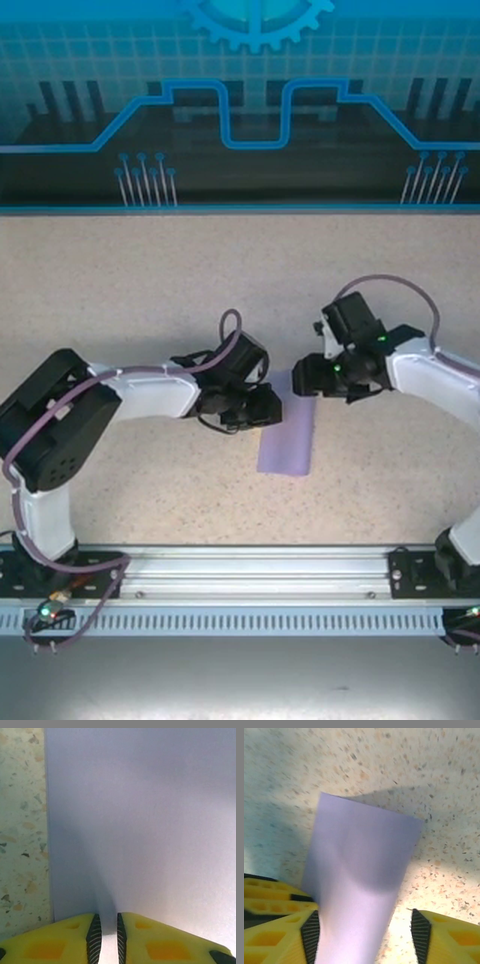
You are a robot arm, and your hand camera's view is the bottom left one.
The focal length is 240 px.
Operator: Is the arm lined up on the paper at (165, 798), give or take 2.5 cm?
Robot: no
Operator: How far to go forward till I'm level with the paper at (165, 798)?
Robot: That'd be 2.4 cm.
